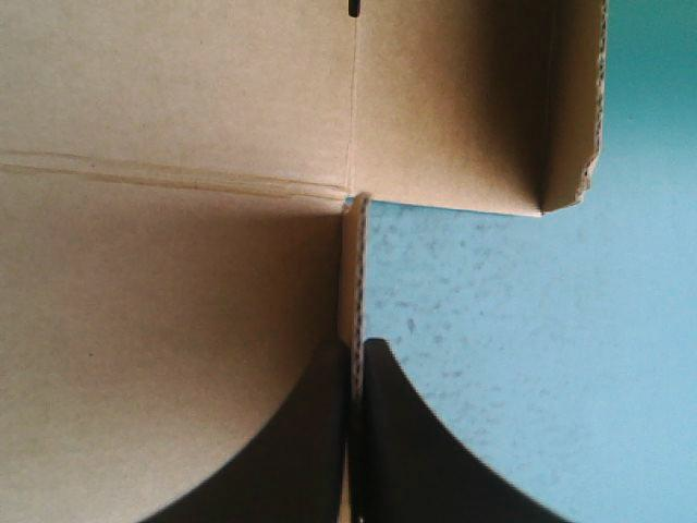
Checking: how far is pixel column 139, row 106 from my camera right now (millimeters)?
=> Roughly 148 mm.
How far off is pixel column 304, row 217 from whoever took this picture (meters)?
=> Roughly 0.173 m.
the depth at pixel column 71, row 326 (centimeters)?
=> Roughly 14.2 cm.
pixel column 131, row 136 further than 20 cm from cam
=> No.
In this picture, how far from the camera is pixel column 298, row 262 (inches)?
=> Roughly 6.8 in.
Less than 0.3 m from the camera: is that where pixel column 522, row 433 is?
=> Yes.
